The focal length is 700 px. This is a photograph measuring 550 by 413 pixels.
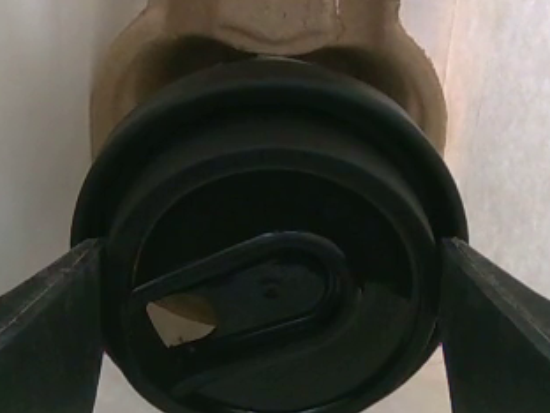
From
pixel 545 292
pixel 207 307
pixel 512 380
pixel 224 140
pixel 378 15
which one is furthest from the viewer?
pixel 545 292

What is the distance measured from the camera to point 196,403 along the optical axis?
0.501 ft

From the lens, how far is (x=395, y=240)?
13.9 centimetres

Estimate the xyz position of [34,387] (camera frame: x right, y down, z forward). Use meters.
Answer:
(-0.035, 0.026, 0.102)

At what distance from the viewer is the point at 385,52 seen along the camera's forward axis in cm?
17.5

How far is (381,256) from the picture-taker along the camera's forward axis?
0.141 meters

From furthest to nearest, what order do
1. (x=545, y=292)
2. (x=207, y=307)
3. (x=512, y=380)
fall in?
1. (x=545, y=292)
2. (x=207, y=307)
3. (x=512, y=380)

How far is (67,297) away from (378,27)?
4.05 inches

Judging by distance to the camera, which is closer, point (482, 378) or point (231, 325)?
point (482, 378)

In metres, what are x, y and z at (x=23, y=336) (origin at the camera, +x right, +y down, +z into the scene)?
(-0.035, 0.018, 0.098)

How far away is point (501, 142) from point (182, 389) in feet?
0.391

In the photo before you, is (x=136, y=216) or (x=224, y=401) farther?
(x=224, y=401)

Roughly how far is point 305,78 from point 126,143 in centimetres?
3.9

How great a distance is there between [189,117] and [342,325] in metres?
0.053

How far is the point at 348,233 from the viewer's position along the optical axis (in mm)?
139

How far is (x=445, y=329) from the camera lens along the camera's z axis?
0.142 metres

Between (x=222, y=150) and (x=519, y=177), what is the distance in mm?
115

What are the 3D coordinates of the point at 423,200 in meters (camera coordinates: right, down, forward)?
(0.031, -0.001, 0.144)

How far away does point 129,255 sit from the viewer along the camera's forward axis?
0.136 m

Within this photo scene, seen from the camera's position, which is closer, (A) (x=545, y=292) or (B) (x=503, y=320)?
(B) (x=503, y=320)

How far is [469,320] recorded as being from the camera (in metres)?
0.123

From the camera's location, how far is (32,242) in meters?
0.226

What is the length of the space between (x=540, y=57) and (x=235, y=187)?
0.343 feet
